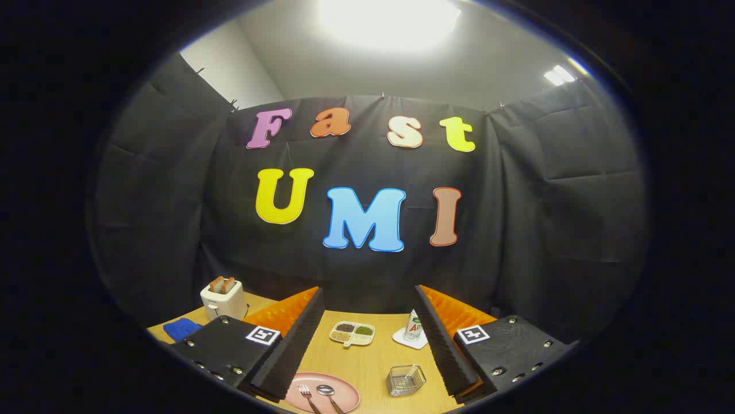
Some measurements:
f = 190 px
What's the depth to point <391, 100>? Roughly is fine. 0.52m
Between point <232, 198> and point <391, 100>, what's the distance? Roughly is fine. 0.65m
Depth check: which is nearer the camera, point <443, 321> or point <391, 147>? Point <443, 321>
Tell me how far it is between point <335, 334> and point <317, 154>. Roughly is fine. 0.55m
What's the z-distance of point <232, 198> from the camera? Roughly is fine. 0.51m
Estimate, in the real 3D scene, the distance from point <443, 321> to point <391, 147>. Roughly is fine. 0.52m
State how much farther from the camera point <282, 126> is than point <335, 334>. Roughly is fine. 0.17m
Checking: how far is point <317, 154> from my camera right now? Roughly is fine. 0.51m
